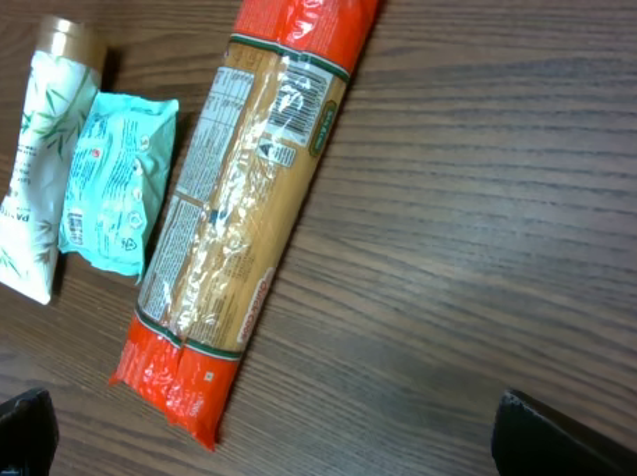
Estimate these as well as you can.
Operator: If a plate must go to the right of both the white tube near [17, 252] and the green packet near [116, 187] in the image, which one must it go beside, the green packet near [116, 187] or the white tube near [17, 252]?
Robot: The green packet.
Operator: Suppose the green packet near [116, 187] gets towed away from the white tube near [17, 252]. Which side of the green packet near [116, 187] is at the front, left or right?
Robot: Right.
